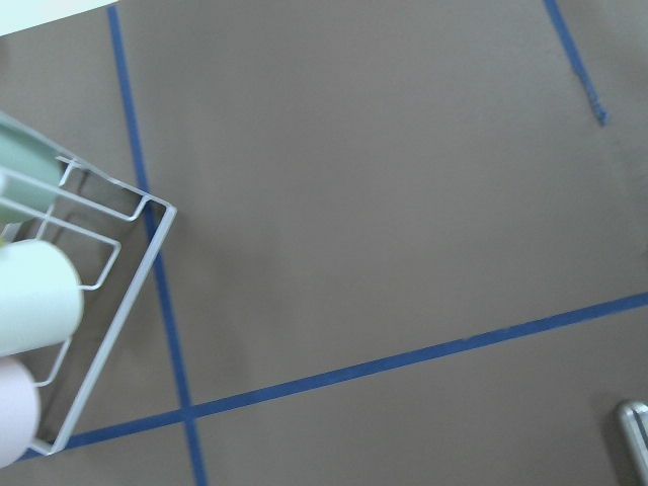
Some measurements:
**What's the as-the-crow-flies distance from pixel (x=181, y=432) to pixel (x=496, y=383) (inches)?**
10.0

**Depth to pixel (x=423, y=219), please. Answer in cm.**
40.1

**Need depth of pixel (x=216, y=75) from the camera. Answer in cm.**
44.2

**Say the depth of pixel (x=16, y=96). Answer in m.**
0.453

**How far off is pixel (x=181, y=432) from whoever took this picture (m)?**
0.382

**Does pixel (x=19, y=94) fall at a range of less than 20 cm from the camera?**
No

